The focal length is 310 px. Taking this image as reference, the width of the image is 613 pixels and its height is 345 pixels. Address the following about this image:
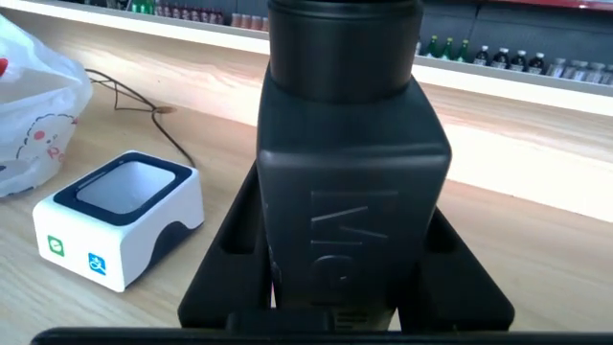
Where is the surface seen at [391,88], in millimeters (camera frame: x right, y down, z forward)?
(17, -17, 63)

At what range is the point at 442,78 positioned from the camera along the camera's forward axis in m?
0.372

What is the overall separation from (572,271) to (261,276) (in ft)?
1.344

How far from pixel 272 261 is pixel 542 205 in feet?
1.713

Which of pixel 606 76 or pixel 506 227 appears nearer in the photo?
pixel 506 227

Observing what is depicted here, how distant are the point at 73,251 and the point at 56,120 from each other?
20.4 cm

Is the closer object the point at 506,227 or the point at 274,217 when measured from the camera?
the point at 274,217

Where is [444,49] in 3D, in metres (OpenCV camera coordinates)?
(0.758, -0.673, 1.674)

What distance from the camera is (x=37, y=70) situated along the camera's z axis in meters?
0.375

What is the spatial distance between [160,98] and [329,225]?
745 millimetres

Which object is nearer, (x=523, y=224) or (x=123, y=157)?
(x=123, y=157)

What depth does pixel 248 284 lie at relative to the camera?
0.071 meters

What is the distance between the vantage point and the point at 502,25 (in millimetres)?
1569

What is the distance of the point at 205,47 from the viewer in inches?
23.44

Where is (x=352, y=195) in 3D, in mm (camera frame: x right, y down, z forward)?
(9, 4, 59)

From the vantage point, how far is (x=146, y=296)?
0.836 feet

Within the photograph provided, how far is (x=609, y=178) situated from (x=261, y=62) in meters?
0.538

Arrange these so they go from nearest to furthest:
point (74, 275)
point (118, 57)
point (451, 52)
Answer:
point (74, 275) → point (118, 57) → point (451, 52)

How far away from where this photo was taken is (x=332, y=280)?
77mm

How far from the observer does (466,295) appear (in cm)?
7.0

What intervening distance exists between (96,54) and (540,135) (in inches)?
35.55

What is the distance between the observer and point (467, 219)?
405 mm

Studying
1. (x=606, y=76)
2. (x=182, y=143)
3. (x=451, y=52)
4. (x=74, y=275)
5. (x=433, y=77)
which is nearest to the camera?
(x=74, y=275)
